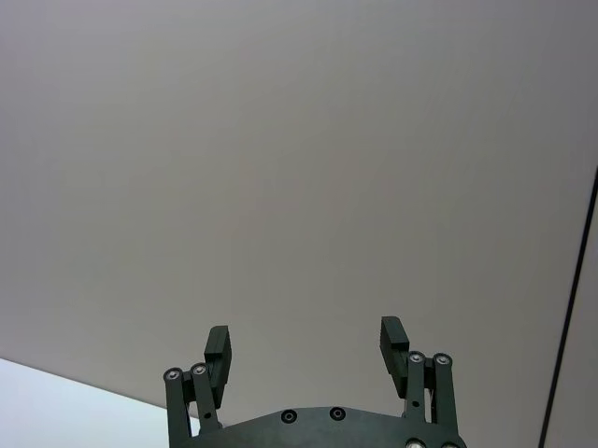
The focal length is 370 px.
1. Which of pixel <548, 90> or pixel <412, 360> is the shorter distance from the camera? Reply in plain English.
The nearer one is pixel <412, 360>.
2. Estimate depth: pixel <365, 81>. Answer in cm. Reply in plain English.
Close to 29.8cm.
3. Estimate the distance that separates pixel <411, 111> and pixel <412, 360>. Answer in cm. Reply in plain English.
Looks like 21.2cm.
